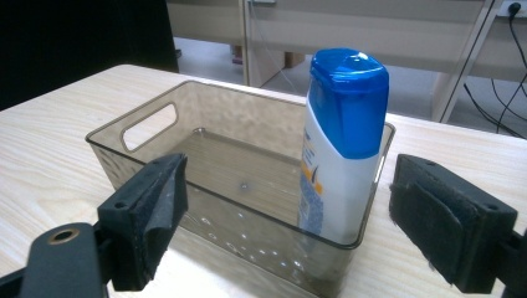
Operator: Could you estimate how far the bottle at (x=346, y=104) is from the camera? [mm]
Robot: 122 millimeters.
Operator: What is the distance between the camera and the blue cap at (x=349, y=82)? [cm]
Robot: 11.9 centimeters.
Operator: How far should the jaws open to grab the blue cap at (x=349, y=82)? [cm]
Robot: 3.7 centimeters.
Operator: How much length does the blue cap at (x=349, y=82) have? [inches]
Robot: 2.2 inches.
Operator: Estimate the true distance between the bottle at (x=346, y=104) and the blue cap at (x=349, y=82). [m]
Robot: 0.010 meters.
